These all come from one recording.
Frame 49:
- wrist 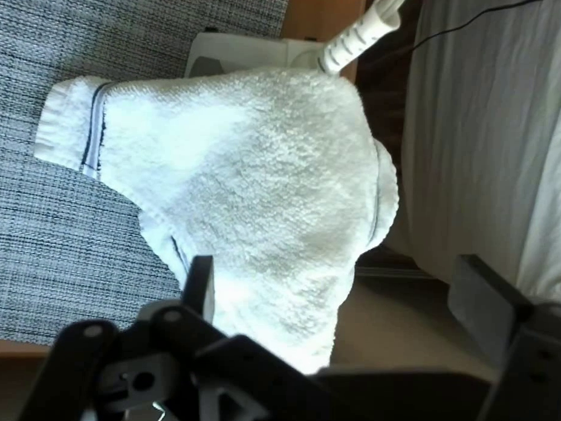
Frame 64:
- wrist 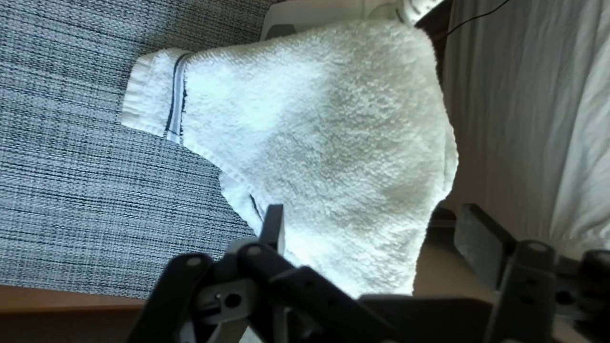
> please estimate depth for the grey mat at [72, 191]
263 mm.
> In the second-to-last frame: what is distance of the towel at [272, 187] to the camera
206 mm.
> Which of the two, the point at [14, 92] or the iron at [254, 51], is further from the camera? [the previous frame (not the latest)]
The point at [14, 92].
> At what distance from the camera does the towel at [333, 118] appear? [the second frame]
165 mm.
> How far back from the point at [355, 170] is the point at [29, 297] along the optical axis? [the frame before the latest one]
94 mm.
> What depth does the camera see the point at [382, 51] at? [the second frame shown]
151 mm.
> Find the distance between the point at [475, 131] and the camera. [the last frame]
570 mm.
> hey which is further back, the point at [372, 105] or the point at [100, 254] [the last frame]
The point at [100, 254].
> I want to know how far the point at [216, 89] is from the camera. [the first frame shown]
215 mm.
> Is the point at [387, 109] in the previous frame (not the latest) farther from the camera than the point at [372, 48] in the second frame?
Yes.
